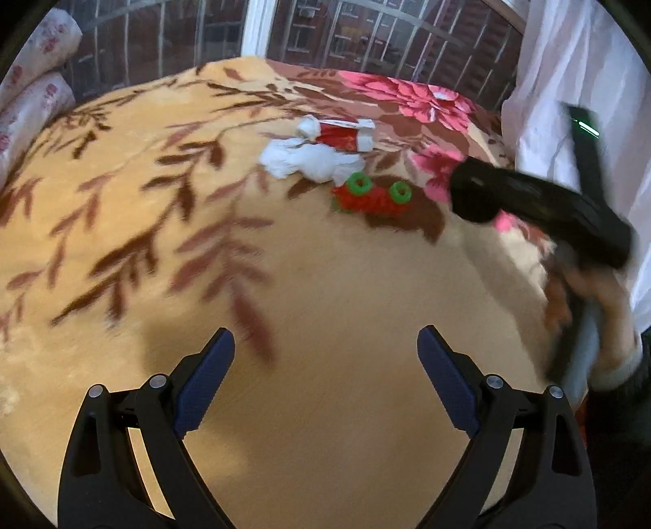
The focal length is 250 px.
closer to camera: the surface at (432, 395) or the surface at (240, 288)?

the surface at (432, 395)

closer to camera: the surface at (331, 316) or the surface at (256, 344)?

the surface at (256, 344)

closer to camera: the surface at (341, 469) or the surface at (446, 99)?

the surface at (341, 469)

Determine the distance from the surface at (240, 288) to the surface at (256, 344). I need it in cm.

4.1 centimetres

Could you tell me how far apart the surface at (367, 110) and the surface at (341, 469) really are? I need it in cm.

46.3 centimetres

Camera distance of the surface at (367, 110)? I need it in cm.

37.0 centimetres

